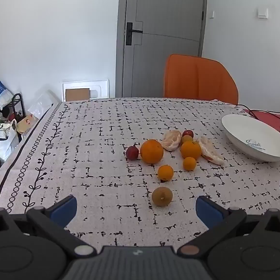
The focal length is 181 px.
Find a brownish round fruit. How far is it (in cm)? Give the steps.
Position in the image: (162, 196)
Endpoints: (154, 204), (169, 188)
Apparent span = √((169 − 154)² + (204 − 188)²) = 22 px
Actual span ≈ 2.9 cm
Distance = focal length × actual span / apparent span = 181 × 2.9 / 22 = 23.9 cm
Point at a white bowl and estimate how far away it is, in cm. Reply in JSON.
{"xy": [256, 137], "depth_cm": 41.5}
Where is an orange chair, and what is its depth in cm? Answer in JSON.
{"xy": [199, 78], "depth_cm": 87.5}
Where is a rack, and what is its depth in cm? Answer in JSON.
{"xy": [17, 98], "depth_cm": 149.9}
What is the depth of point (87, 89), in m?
1.629
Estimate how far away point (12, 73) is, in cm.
138.5
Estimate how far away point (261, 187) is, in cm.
27.0
